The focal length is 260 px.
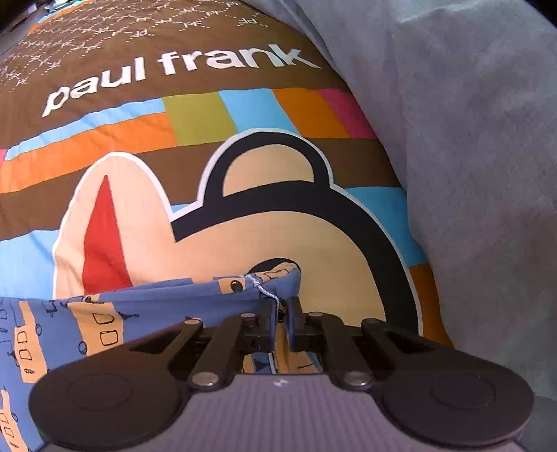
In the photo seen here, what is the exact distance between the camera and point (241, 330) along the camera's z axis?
9.0cm

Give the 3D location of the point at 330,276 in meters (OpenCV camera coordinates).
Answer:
(0.038, 0.027, 0.199)

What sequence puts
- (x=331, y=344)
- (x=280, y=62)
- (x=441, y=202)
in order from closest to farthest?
1. (x=331, y=344)
2. (x=441, y=202)
3. (x=280, y=62)

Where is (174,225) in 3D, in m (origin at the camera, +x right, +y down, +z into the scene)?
(-0.085, -0.013, 0.193)

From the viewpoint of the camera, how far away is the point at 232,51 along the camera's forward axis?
28.3 cm

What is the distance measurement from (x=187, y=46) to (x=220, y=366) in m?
0.408

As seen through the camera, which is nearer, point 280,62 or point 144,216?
point 144,216

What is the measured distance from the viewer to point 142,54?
266 millimetres

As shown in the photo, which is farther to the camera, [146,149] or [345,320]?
[146,149]

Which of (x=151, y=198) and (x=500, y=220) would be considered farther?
(x=151, y=198)

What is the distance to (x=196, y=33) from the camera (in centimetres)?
29.6

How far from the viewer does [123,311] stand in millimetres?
145

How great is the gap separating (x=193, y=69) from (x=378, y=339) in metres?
0.343

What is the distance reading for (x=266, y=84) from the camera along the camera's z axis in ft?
0.867

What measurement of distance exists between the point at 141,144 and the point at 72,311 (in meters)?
0.166

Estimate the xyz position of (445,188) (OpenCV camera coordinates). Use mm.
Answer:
(100, -33, 133)

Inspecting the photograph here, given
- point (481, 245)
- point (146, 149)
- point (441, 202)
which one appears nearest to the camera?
point (481, 245)

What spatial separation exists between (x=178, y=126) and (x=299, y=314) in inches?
8.57

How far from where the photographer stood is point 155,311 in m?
0.150

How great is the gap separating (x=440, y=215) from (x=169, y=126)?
252mm

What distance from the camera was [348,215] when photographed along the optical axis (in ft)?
0.719

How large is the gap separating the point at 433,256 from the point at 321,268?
8.7cm

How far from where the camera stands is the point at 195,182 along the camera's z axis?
209 millimetres
